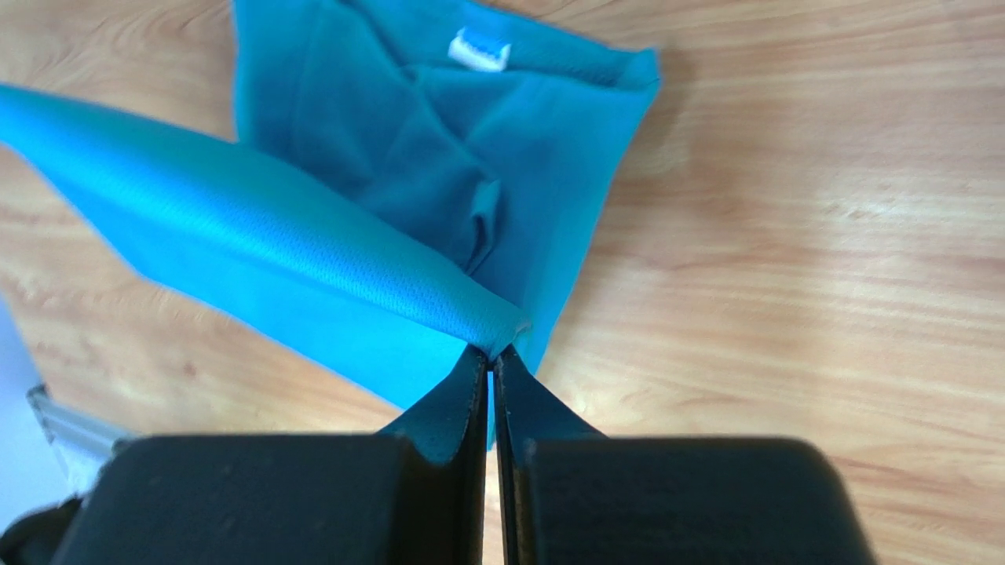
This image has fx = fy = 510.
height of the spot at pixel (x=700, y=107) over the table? about 0.0 cm
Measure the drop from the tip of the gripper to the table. about 9.7 cm
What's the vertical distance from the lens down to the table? about 21.2 cm
